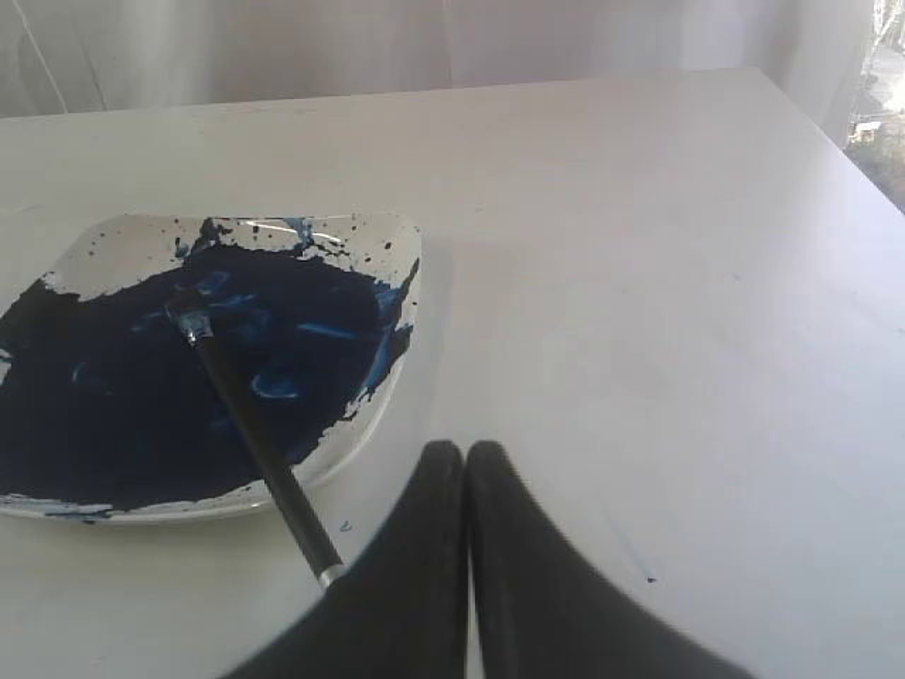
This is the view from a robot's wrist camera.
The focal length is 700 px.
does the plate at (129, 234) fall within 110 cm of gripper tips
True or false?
True.

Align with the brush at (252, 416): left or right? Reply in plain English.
Pretty sure it's left.

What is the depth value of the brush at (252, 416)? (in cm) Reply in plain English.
34.5 cm or so.

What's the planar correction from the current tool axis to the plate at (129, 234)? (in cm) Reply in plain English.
Move the gripper 21.4 cm to the left and 4.4 cm down.

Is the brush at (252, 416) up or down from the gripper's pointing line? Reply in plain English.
In the gripper frame, the vertical direction toward the brush at (252, 416) is down.

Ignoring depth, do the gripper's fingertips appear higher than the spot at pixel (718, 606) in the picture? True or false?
True.

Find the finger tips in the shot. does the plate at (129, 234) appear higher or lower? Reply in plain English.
The plate at (129, 234) is higher in the shot.

